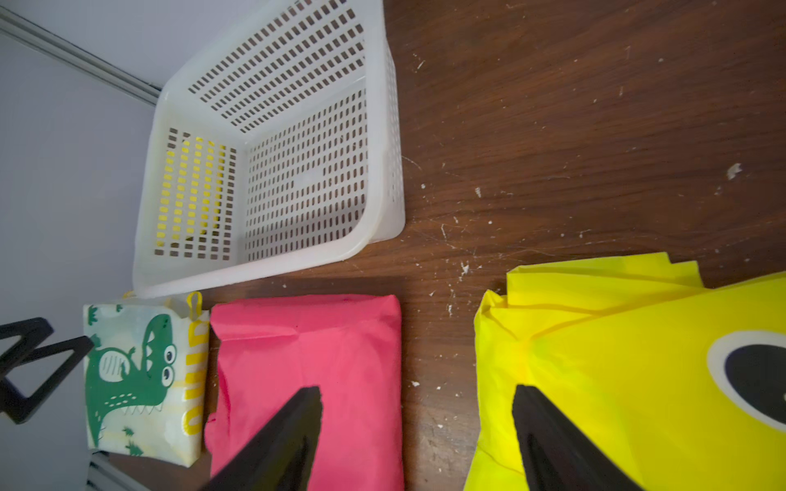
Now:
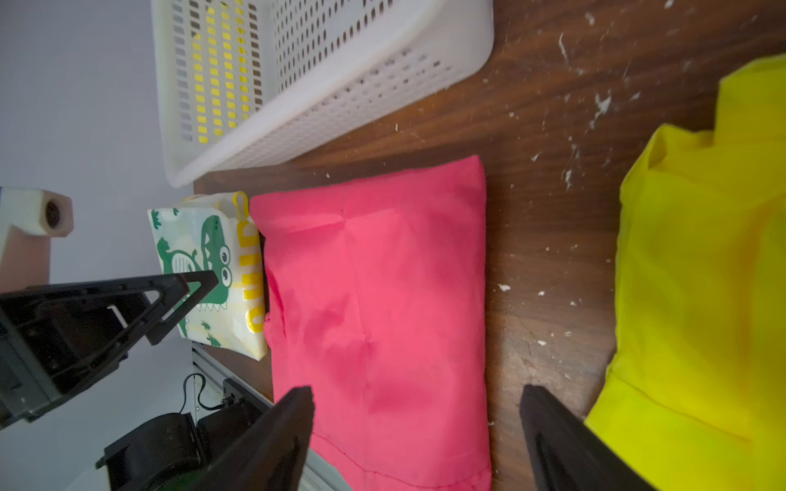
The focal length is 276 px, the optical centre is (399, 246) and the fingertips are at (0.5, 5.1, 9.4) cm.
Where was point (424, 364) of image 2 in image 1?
[353, 451]
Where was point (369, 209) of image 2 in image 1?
[318, 326]
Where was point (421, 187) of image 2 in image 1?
[357, 313]
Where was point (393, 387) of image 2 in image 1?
[328, 472]
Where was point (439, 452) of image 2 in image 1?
out of view
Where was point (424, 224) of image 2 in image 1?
[358, 340]
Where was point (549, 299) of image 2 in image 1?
[443, 392]
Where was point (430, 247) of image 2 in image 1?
[362, 356]
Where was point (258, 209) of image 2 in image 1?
[219, 316]
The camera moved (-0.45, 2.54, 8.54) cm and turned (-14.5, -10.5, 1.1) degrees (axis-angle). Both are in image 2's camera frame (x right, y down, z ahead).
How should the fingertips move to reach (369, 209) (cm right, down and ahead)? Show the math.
Same point in image 1: (318, 326)
Lens distortion: small, but non-square pixels can throw off triangulation
Depth ≈ 18.5 cm
Right of the camera ≈ -2.0 cm
Down from the camera ≈ -2.3 cm
Offset = (right, down, depth) − fingertips = (-2.0, -2.3, 18.5) − (0.5, 5.1, 9.4) = (-2.5, -7.4, 9.1) cm
If I closed now, would that point be between the fingertips? no
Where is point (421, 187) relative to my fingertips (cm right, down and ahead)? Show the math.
Same point in image 1: (357, 313)
Lens distortion: small, but non-square pixels can throw off triangulation
Depth ≈ 16.8 cm
Right of the camera ≈ 1.4 cm
Down from the camera ≈ -3.4 cm
Offset = (right, down, depth) − fingertips = (1.4, -3.4, 16.8) − (0.5, 5.1, 9.4) = (0.9, -8.5, 7.4) cm
If I closed now, would that point be between the fingertips? no
